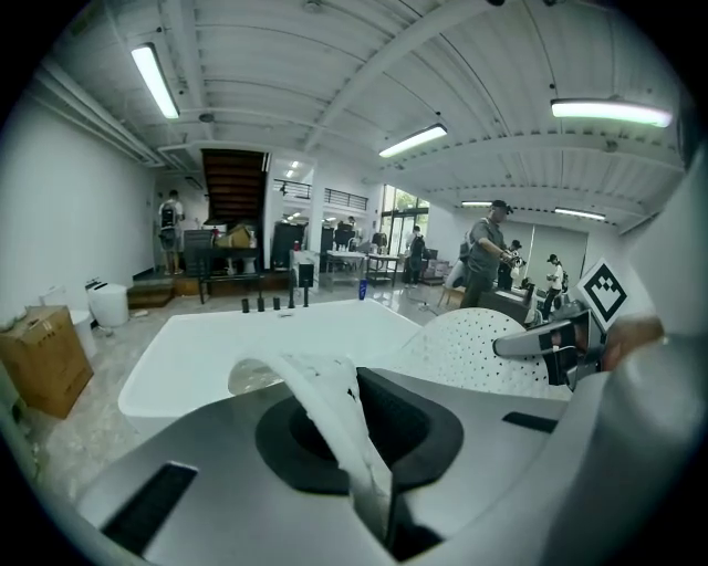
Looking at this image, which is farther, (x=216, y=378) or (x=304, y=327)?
(x=304, y=327)

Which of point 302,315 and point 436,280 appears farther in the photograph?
point 436,280

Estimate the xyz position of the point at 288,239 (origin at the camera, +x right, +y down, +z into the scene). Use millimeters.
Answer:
(-1309, -951, 3254)

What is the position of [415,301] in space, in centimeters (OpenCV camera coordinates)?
(137.2, 34.2, 349.4)

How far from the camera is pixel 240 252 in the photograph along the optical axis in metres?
2.297

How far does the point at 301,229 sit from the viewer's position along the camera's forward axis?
3282 millimetres

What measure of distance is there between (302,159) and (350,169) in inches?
43.54

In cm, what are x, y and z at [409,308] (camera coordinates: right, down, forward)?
(109.2, 44.5, 305.5)

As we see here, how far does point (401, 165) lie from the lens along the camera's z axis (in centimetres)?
273.6

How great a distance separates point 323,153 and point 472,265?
3.406 metres

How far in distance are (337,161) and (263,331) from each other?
377.0cm

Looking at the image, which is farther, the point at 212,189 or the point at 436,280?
the point at 436,280

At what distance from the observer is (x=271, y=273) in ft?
10.215

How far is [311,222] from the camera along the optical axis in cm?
317.1

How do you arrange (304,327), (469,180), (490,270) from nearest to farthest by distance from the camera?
(304,327)
(490,270)
(469,180)

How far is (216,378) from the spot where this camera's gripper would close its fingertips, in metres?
0.699

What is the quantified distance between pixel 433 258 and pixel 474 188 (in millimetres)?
3077

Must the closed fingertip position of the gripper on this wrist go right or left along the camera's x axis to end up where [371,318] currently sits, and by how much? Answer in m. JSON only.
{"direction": "right", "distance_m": 0.127}

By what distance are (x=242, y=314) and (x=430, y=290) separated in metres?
4.681

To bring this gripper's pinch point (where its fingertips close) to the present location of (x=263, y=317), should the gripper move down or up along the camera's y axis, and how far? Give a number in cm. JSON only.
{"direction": "down", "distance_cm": 15.2}

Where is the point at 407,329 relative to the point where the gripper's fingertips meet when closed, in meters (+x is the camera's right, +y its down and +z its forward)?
(0.357, 0.240, 0.943)

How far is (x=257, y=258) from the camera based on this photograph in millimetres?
2512

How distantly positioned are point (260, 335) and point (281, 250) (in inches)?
110.38

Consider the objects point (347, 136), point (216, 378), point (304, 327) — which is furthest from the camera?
point (347, 136)

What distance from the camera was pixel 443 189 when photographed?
4.152 m

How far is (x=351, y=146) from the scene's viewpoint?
2.760 meters

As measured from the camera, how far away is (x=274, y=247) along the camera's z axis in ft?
10.593
